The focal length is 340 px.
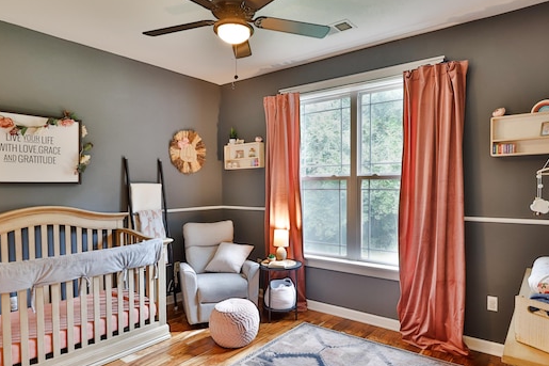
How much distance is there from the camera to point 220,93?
4590 millimetres

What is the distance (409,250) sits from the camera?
2974 mm

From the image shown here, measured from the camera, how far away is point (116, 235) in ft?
11.1

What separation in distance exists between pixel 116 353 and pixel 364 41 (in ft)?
11.2

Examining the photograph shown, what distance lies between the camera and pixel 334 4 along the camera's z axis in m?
2.55

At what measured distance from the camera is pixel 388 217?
3.25 m

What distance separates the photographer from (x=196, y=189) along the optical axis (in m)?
4.27

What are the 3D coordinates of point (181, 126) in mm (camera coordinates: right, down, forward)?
(-1091, -660, 4129)

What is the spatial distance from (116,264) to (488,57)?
3.30 metres

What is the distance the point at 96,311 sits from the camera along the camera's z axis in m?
2.62

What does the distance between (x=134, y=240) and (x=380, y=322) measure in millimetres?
2459

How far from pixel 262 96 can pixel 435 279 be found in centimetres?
269

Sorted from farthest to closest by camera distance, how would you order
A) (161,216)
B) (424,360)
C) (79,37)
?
(161,216) > (79,37) > (424,360)

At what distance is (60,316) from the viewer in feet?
8.69

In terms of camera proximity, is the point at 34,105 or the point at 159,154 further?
the point at 159,154

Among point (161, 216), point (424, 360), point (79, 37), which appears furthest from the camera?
point (161, 216)

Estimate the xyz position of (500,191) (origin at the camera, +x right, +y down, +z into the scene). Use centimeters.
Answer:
(174, 7, 261)

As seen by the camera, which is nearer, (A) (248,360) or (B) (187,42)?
(A) (248,360)

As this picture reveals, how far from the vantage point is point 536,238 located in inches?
96.8

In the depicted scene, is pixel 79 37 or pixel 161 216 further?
pixel 161 216

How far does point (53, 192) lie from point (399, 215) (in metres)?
3.05

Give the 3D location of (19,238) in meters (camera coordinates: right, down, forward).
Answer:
(-2.02, 0.44, 2.76)

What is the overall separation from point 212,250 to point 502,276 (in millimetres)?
2752
